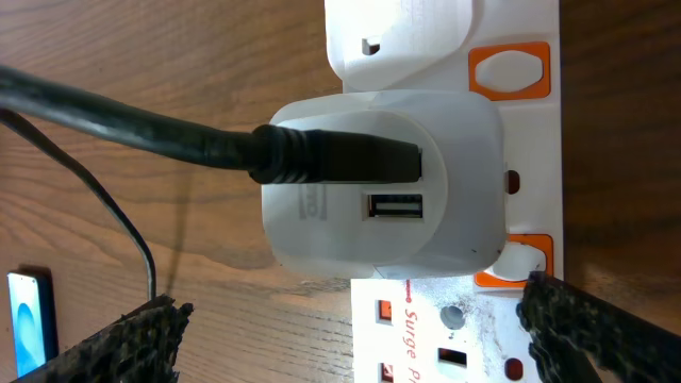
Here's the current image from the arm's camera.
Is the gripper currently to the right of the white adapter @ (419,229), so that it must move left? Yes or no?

no

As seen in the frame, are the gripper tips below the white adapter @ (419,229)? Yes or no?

Yes.

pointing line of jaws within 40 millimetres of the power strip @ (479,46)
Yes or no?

no

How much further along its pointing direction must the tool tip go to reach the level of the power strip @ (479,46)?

3.4 centimetres from the fingertips.

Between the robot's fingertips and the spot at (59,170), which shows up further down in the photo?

In the photo, the robot's fingertips appear further down.

